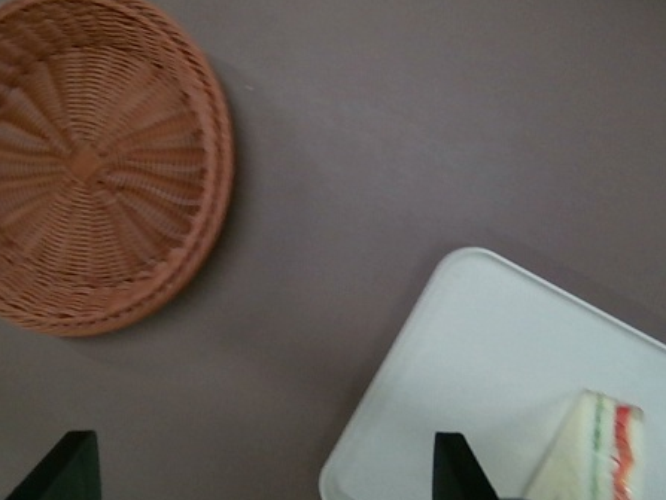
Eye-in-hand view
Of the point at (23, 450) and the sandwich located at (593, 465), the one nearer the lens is the sandwich located at (593, 465).
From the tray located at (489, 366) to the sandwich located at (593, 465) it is 0.11 m.
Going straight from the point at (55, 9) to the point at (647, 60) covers 0.49 m.
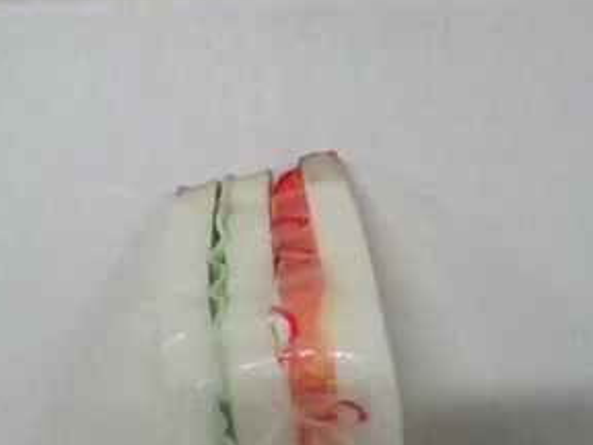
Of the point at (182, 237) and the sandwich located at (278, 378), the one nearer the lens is the sandwich located at (278, 378).
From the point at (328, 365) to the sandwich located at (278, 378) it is 0.01 m.
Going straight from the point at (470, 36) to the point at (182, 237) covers 0.10 m.
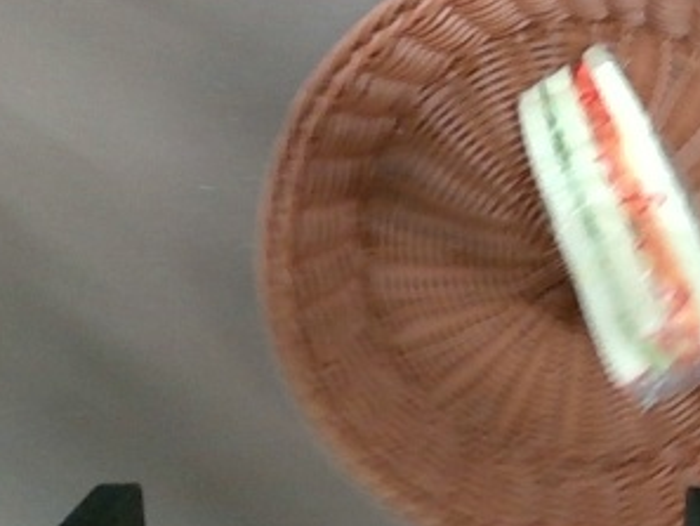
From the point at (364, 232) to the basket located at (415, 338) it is 0.06 m.
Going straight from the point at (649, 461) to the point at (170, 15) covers 0.32 m.
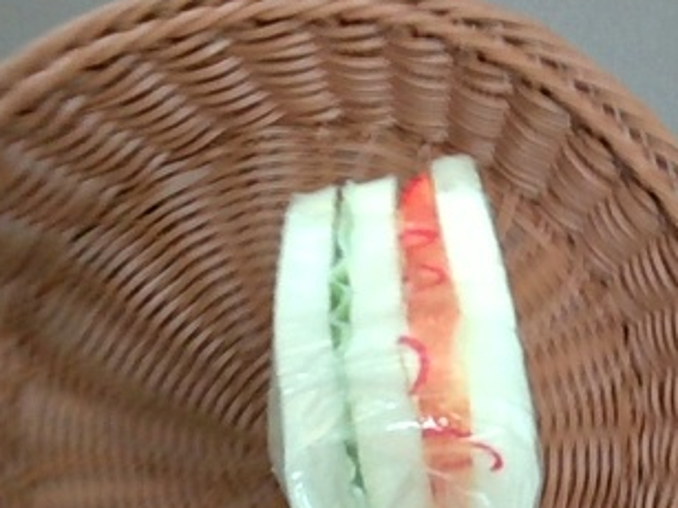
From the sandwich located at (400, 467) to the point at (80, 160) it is 0.17 m.
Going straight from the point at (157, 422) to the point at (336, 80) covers 0.13 m.
